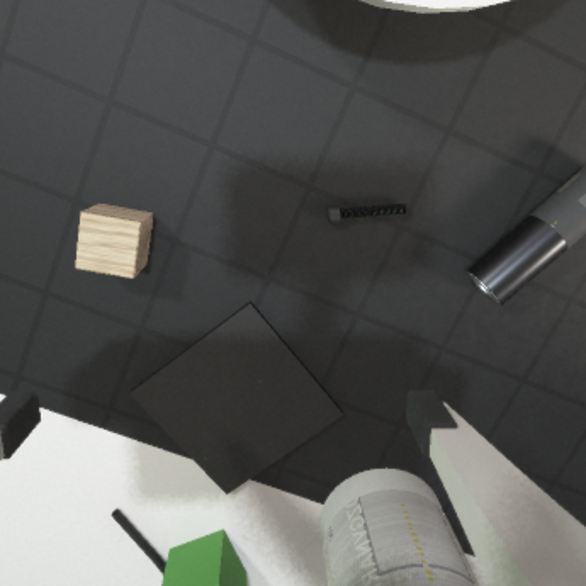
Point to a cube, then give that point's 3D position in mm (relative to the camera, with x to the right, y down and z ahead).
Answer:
(114, 240), at (-71, -22, 185)

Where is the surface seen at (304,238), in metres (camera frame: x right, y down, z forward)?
(0.005, -0.026, 0.214)

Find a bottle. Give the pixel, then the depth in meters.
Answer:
(396, 557), 0.208 meters

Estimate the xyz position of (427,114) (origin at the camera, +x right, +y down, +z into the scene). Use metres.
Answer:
(0.058, -0.078, 0.199)

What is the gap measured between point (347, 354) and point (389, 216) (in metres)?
0.070

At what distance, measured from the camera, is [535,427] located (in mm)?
255

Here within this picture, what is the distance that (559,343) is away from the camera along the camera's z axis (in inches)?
9.45

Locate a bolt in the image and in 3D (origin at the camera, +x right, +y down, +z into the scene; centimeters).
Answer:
(364, 211), at (3.1, -3.7, 20.6)

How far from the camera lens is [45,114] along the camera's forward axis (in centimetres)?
18.9

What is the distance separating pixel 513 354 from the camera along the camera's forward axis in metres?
0.240

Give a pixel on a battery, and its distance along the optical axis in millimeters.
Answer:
[551, 230], 200 millimeters

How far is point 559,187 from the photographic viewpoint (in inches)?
8.42

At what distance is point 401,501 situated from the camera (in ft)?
0.774

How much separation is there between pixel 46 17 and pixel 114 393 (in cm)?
16.9

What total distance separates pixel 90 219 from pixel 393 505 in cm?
18.7

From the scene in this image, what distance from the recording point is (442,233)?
0.713 feet

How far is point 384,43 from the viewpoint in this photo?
188 mm
